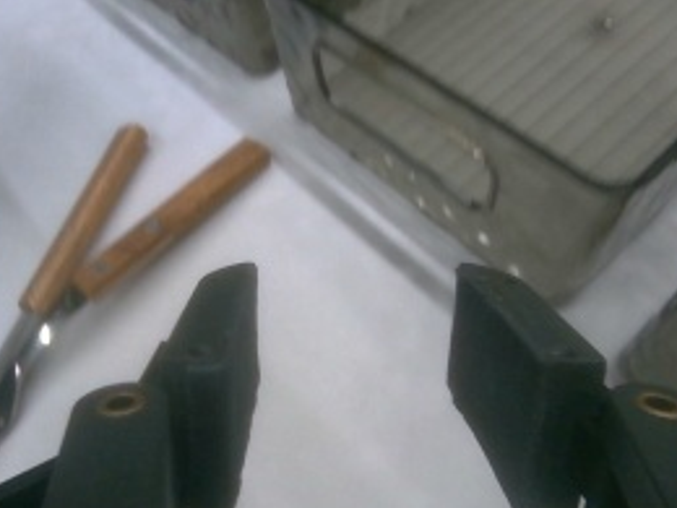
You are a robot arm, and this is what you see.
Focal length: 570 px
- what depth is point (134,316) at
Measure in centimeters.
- I'd say 22.5 centimeters.
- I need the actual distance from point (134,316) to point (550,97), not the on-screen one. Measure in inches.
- I get 7.9 inches.
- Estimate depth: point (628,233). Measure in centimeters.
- Around 19.2 centimeters.
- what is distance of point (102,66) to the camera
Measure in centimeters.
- That's 30.2 centimeters.
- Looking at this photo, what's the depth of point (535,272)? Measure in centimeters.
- Somewhere near 19.4 centimeters.
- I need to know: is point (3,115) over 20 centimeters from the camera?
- yes
